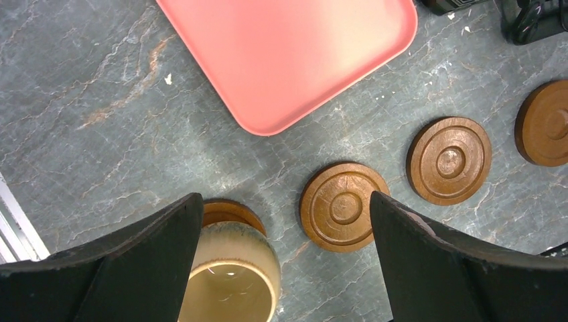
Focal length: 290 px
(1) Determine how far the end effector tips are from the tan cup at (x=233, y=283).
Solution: 198mm
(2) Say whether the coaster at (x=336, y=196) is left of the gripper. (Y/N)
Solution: N
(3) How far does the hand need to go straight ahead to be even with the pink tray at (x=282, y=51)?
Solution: 196mm
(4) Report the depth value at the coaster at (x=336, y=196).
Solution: 334mm
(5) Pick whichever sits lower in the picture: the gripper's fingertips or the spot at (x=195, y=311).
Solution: the spot at (x=195, y=311)
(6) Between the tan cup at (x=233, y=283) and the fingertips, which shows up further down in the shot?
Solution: the tan cup at (x=233, y=283)
